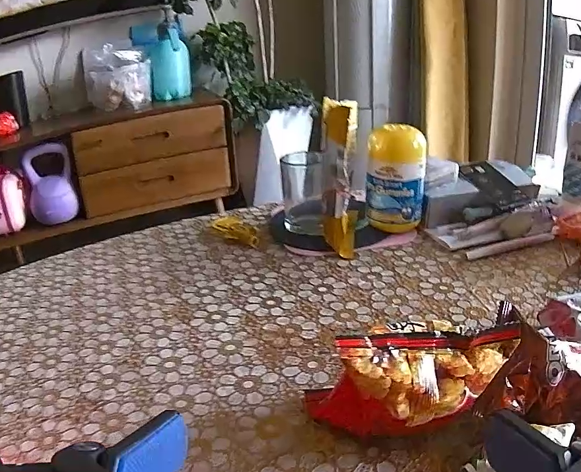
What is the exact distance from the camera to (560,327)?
1.049 feet

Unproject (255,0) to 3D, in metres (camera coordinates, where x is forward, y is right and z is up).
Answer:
(1.547, -0.131, 0.801)

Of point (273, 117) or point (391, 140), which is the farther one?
point (273, 117)

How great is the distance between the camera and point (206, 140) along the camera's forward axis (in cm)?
154.3

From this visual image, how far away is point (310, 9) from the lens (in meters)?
1.64

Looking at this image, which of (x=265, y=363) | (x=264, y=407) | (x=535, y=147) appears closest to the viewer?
(x=264, y=407)

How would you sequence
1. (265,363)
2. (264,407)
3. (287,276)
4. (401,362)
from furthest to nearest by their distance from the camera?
(287,276), (265,363), (264,407), (401,362)

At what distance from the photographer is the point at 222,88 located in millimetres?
1619

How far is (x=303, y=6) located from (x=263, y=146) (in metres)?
0.54

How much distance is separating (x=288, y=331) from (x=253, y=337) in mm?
27

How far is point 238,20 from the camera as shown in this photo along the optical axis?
5.266 ft

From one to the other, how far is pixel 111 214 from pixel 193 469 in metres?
1.39

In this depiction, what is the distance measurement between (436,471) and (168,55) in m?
1.51

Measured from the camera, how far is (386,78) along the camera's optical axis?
1.57 metres

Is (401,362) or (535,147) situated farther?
(535,147)

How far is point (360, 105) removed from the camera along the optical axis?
1.62 m

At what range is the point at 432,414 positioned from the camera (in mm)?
233

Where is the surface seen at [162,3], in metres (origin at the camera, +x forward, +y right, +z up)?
(1.483, -0.433, 0.777)

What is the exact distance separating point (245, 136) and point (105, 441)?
1391 millimetres

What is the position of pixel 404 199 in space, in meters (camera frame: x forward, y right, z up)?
(0.493, 0.114, 0.038)

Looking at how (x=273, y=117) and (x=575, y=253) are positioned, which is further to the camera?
(x=273, y=117)

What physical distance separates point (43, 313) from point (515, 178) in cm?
53.8

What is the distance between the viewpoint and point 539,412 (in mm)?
240
